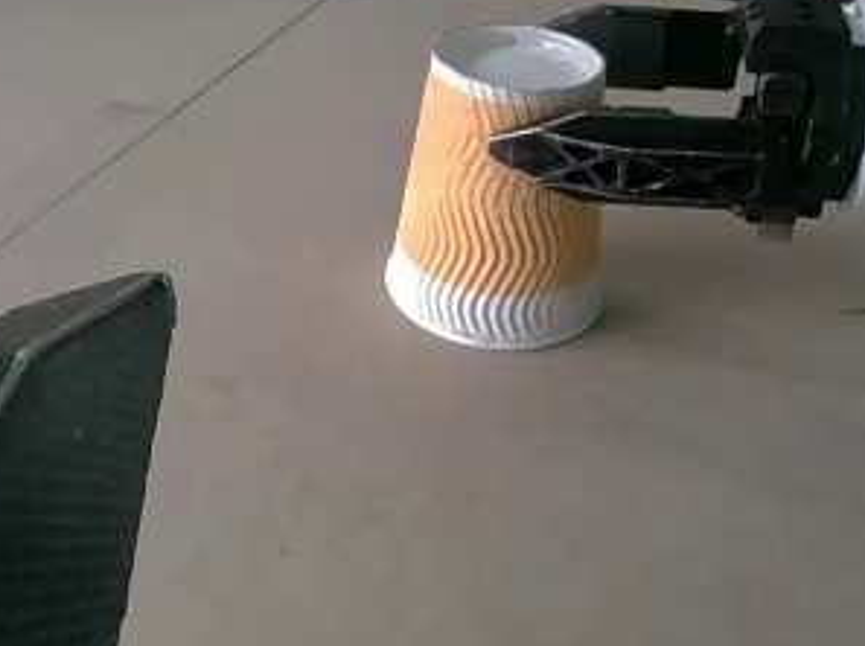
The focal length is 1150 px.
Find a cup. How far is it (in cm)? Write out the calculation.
Pixel: (496, 251)
Opposite edges: (492, 347), (497, 27)
Span in the image = sqrt((497 - 492)**2 + (347 - 27)**2) = 320 px
Actual span ~ 10.2 cm
Depth = focal length * actual span / span in the image = 1150 * 10.2 / 320 = 36.7 cm
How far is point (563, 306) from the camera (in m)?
0.367
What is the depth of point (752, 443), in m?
0.338
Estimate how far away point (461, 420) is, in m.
0.341
